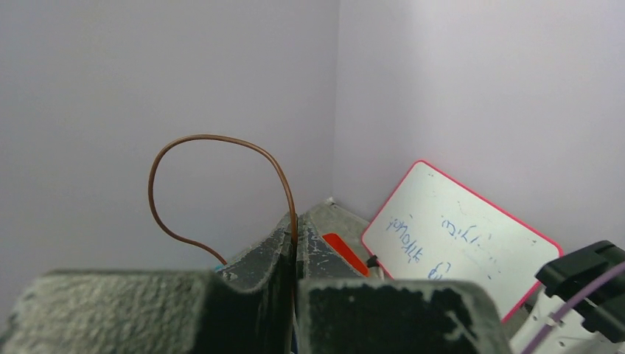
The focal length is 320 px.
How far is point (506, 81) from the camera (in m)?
0.667
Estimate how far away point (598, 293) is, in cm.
35.9
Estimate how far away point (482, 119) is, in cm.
73.0
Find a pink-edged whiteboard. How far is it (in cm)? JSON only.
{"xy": [439, 235], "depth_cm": 76.5}
